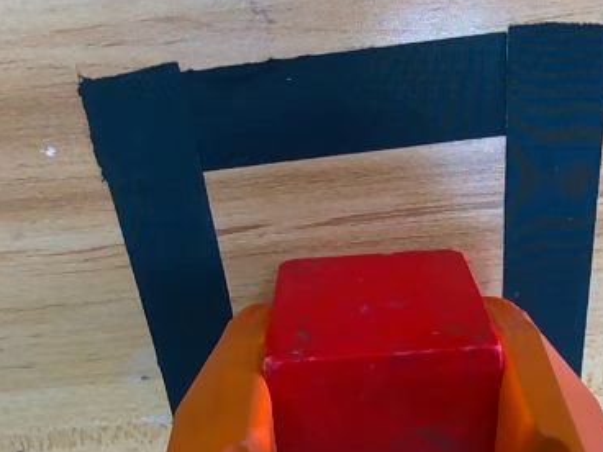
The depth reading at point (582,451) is 8.9 cm.
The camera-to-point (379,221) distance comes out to 13.9 cm.
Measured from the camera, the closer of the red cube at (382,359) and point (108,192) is the red cube at (382,359).
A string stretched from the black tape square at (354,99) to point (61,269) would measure 7.4 cm.
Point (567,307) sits 14.5 cm from the camera.
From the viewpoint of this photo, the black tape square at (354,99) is 12.9 cm away.
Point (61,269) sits 14.5 cm from the camera.
